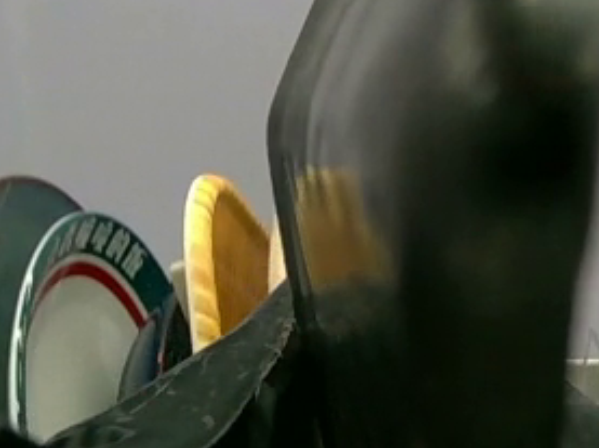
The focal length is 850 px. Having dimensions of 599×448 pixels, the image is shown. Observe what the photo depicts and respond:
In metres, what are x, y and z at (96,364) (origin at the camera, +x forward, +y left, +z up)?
(0.375, 0.084, -0.059)

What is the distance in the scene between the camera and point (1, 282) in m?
0.322

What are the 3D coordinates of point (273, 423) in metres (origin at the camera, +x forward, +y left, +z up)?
(0.097, 0.003, -0.022)

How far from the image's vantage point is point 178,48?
557 millimetres

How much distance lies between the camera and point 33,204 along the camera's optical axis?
36.7cm

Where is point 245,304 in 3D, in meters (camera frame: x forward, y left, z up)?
(0.328, 0.019, -0.030)

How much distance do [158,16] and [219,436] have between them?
504 millimetres

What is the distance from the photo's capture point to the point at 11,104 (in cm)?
57.1

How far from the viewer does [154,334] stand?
0.341m

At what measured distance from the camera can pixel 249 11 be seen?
548 millimetres

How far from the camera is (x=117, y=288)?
1.347 ft

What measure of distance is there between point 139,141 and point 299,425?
48.2 centimetres

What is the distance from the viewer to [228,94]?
1.857ft

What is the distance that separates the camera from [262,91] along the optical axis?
56.5 centimetres
